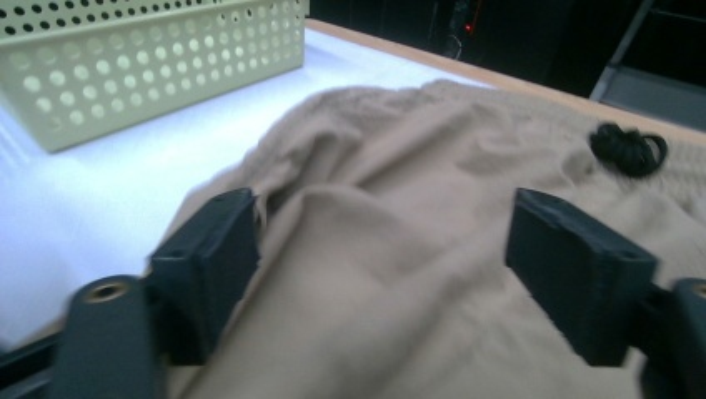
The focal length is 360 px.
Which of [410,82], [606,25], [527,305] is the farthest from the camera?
[606,25]

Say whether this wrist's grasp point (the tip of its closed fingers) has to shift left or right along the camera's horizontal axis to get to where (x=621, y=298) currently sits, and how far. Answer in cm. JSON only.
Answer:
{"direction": "right", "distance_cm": 4.1}

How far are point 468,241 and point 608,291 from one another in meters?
0.140

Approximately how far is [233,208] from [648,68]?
66.97 inches

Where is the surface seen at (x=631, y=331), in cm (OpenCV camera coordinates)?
(5.3, 2.5, 6.9)

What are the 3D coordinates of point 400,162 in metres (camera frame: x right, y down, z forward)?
(0.034, -0.026, 0.258)

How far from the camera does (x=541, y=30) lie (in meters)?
1.418

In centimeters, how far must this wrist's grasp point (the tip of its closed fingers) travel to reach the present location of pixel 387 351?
7.5

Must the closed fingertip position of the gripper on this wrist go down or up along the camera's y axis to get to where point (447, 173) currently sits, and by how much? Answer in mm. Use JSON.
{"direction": "up", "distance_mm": 25}

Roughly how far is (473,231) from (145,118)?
284 mm

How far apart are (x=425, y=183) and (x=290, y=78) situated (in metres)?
0.225

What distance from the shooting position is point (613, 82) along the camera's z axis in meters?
1.367

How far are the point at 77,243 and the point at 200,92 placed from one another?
18.3 centimetres

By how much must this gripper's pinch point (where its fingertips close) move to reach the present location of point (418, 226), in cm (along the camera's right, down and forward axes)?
(3.1, 1.0, 10.4)

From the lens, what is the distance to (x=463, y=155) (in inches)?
10.60

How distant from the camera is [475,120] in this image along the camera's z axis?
29.7 centimetres

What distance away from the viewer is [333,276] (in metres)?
0.195

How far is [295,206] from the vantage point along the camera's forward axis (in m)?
0.216

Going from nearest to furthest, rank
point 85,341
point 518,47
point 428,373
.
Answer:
point 85,341 < point 428,373 < point 518,47

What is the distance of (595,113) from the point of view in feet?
1.309

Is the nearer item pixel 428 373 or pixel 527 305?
pixel 428 373

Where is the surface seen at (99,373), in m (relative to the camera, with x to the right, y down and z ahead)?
(-0.034, 0.024, 0.049)

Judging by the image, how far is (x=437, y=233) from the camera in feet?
0.697

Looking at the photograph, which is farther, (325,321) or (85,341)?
(325,321)

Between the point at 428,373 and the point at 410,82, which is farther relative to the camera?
the point at 410,82

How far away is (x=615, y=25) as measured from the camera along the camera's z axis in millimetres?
1271

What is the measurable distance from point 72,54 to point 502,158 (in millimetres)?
313
